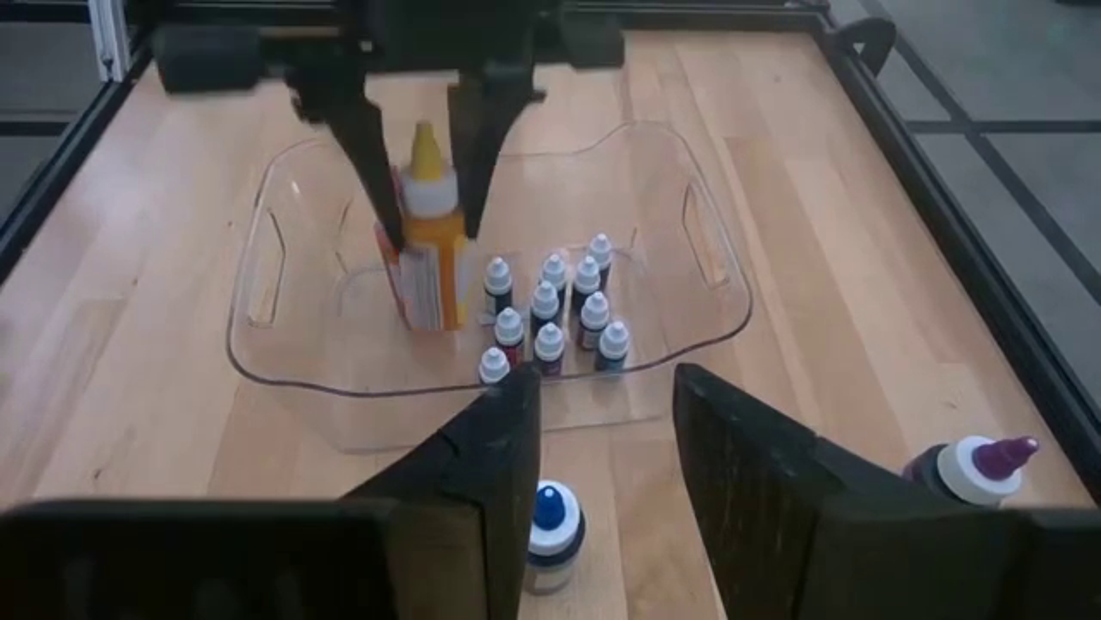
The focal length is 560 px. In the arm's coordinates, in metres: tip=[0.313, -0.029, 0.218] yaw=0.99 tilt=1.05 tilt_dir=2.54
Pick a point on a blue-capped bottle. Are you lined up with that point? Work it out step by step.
Blue-capped bottle: at (551, 520)
Spot straight below the gripper: below the image
Gap right in the image ≈ -0.005 m
Gap up in the image ≈ 0.026 m
Image right, in the arm's axes = (cos(yaw), sin(yaw)) = (cos(0.99), sin(0.99)) = (0.549, 0.836)
Image up, in the arm's axes = (-sin(yaw), cos(yaw)) = (-0.836, 0.549)
Move = gap right × image right + gap up × image up = -0.005 × (0.549, 0.836) + 0.026 × (-0.836, 0.549) = (-0.024, 0.010) m
Target = tip + move = (0.313, -0.029) + (-0.024, 0.010) = (0.289, -0.019) m
Distance to move = √((-0.024)² + 0.010²) = 0.026 m
Lined up (within 0.02 m)? 0.026 ≥ 0.02, so no
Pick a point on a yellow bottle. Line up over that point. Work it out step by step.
Yellow bottle: at (436, 241)
Spot straight below the gripper: below the image
Gap right in the image ≈ -0.065 m
Gap up in the image ≈ 0.149 m
Image right, in the arm's axes = (cos(yaw), sin(yaw)) = (cos(0.99), sin(0.99)) = (0.549, 0.836)
Image up, in the arm's axes = (-sin(yaw), cos(yaw)) = (-0.836, 0.549)
Move = gap right × image right + gap up × image up = -0.065 × (0.549, 0.836) + 0.149 × (-0.836, 0.549) = (-0.160, 0.027) m
Target = tip + move = (0.313, -0.029) + (-0.160, 0.027) = (0.153, -0.002) m
Distance to move = √((-0.160)² + 0.027²) = 0.162 m
Lined up to begin with (within 0.02 m)? 0.162 ≥ 0.02, so no
